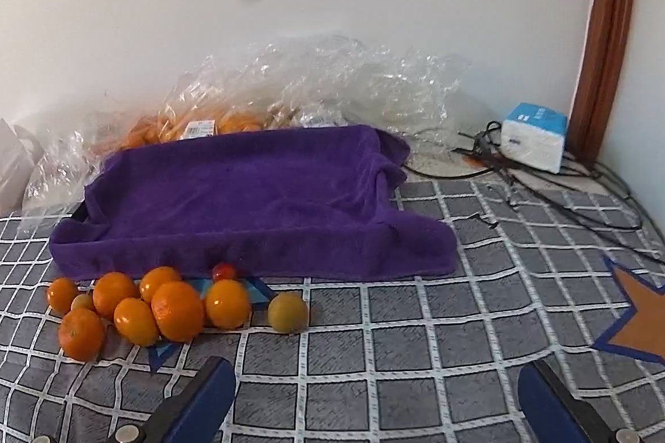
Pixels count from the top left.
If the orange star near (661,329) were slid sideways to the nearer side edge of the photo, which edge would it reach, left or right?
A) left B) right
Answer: B) right
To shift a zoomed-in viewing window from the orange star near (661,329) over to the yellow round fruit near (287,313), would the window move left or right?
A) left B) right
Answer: A) left
